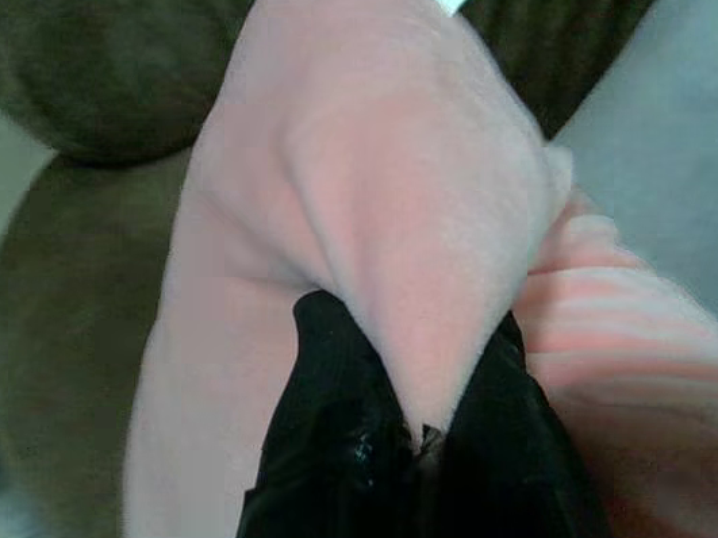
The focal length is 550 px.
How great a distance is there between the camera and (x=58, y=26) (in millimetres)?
417

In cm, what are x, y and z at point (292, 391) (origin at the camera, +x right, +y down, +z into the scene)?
(-0.8, 1.5, 6.5)

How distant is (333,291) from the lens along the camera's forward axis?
0.08 meters

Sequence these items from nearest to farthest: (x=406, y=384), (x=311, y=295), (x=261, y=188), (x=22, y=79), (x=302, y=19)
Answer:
(x=406, y=384)
(x=311, y=295)
(x=261, y=188)
(x=302, y=19)
(x=22, y=79)

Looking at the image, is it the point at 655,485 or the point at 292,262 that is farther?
the point at 292,262

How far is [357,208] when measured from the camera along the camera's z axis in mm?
78

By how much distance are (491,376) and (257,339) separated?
66 mm

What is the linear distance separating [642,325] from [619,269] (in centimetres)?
1.8

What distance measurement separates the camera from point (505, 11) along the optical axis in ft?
1.38

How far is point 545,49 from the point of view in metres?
0.42

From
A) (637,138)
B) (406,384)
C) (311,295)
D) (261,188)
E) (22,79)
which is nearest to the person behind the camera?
(406,384)

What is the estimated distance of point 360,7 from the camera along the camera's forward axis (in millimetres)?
134

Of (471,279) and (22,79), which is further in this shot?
(22,79)

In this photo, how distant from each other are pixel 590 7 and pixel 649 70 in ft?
0.49

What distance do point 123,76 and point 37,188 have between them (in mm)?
164

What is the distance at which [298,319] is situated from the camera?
77 millimetres

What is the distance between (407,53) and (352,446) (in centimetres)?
7.4

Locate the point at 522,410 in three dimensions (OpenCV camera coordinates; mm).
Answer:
(18, 15, 60)

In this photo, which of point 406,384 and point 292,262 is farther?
point 292,262

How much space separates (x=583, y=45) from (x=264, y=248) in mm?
389

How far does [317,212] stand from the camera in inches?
3.38

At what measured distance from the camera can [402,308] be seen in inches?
2.57

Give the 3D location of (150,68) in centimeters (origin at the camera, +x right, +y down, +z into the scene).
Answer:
(-18.2, -17.6, 47.3)
